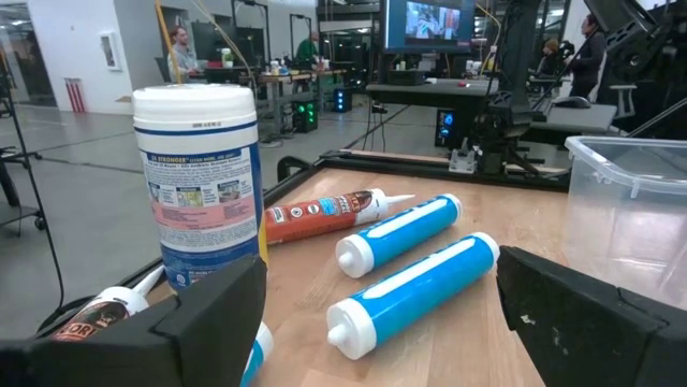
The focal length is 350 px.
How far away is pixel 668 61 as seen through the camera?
0.45 m

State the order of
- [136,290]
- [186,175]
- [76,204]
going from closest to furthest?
[186,175] < [136,290] < [76,204]

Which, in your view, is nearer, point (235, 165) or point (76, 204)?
point (235, 165)

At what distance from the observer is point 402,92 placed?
127.0 centimetres

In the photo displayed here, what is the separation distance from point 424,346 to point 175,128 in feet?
0.90

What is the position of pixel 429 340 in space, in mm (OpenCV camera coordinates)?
(76, 129, 314)

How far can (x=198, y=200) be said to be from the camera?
0.937ft

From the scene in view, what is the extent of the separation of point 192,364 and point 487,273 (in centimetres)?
40.1

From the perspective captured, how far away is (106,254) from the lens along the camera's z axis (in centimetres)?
201.9

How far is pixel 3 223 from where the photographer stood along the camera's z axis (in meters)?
2.20

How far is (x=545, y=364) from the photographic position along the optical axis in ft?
0.27

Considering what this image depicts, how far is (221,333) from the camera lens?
0.08 m

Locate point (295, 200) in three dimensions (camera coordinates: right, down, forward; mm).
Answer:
(-91, 5, 623)

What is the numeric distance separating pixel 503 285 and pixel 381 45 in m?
1.26

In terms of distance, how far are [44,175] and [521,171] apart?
4.17 meters

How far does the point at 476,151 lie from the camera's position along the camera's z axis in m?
0.73

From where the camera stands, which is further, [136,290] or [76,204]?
[76,204]

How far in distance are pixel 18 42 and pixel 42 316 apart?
6065mm

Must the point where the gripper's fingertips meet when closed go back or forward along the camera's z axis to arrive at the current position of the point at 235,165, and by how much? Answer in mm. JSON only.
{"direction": "forward", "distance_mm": 179}

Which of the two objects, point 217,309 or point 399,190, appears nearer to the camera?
point 217,309

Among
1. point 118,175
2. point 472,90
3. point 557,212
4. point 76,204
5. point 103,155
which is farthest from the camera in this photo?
point 103,155

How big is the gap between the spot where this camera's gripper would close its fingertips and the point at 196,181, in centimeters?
21.5

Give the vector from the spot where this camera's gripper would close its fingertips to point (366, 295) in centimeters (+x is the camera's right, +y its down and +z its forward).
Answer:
(0.7, 6.4, 18.7)

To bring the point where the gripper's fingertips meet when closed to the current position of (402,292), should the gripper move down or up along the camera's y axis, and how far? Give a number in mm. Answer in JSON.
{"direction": "down", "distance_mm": 65}

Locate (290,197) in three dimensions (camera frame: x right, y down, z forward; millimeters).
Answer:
(-103, 0, 640)

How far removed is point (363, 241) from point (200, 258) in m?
0.17

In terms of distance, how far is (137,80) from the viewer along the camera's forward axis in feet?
18.20
